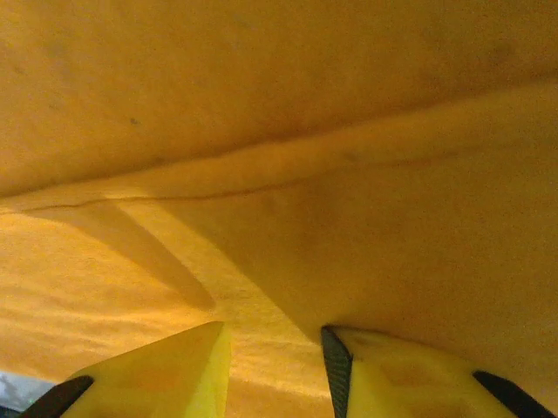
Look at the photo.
Which one is more distant from the lens: the point at (323, 102) or the point at (251, 326)?
The point at (251, 326).
Find the depth of the point at (434, 256).
About 2.6 inches.
What distance is the point at (442, 370) from the camera at?
About 2.5 inches.
